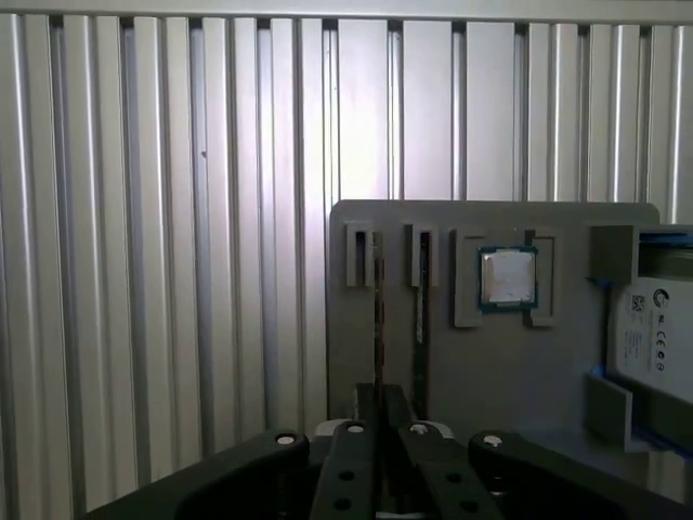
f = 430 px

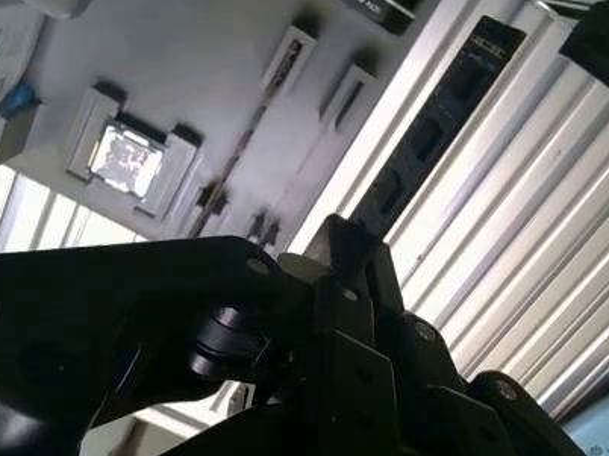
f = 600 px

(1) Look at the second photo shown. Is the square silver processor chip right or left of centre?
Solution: Left.
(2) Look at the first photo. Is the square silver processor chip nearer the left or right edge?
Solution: Right.
